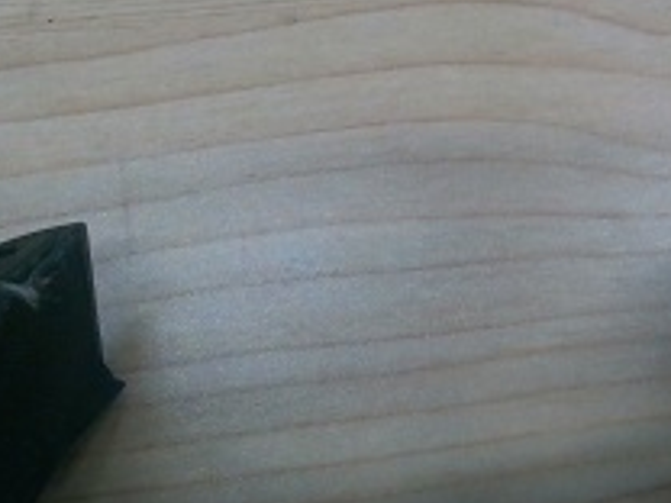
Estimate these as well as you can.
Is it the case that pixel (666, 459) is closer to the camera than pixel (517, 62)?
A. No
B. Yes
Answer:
B. Yes
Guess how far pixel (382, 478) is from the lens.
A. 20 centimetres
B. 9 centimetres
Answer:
B. 9 centimetres
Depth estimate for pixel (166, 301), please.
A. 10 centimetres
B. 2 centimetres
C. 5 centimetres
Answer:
A. 10 centimetres
